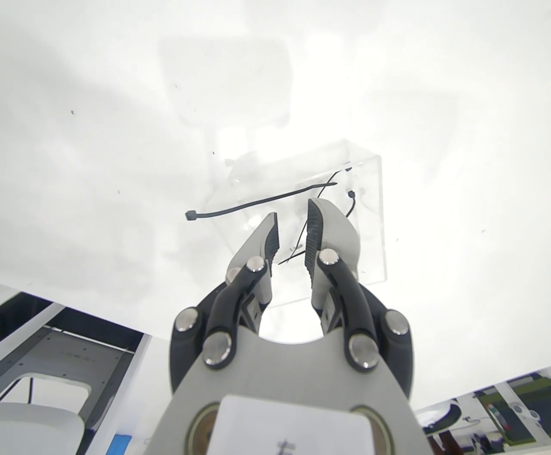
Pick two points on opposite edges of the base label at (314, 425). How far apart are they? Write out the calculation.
Actual size ≈ 3.8 cm
Endpoints: (214, 425), (370, 425)
Size in the image = 370 − 214 = 156 px
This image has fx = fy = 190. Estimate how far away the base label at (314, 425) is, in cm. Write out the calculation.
Depth = focal length × actual size ÷ size in the image = 190 × 3.8 ÷ 156 = 4.6 cm
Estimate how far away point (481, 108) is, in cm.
12.2
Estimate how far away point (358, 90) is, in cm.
11.3
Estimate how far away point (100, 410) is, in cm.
43.3
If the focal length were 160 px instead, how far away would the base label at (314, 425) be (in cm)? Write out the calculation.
Depth = focal length × actual size ÷ size in the image = 160 × 3.8 ÷ 156 = 3.9 cm
